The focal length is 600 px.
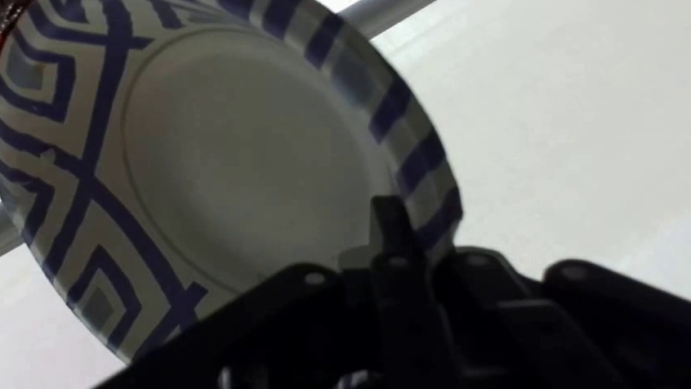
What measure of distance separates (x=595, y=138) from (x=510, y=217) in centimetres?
11.8

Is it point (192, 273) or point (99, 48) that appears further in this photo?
point (192, 273)

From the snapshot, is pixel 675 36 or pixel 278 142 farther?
pixel 675 36

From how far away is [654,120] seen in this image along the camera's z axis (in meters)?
0.592

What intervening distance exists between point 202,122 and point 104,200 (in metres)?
0.050

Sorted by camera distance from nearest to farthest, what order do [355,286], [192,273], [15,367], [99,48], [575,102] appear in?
[355,286], [99,48], [192,273], [15,367], [575,102]

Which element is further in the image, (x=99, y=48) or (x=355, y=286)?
(x=99, y=48)

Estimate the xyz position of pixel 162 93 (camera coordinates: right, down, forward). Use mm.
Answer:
(-59, -33, 188)

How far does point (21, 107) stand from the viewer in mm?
184

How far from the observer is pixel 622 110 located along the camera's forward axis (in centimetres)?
59.8

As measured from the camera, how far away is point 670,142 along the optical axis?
58.1 centimetres

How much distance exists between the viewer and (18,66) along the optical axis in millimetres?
173

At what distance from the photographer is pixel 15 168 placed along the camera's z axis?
0.197 m

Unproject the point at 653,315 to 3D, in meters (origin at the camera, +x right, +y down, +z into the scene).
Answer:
(0.055, 0.021, 0.113)

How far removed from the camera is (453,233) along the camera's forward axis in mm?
140

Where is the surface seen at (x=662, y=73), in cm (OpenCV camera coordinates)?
(31.1, -12.1, 61.5)

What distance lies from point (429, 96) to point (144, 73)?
1.486 feet

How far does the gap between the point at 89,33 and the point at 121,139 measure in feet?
0.148

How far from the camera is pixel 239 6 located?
13.4cm

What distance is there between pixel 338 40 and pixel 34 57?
0.099 m

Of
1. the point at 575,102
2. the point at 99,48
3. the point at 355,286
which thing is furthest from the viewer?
the point at 575,102

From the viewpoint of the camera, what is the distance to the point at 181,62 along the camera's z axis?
0.585ft

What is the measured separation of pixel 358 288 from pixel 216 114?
0.087 meters
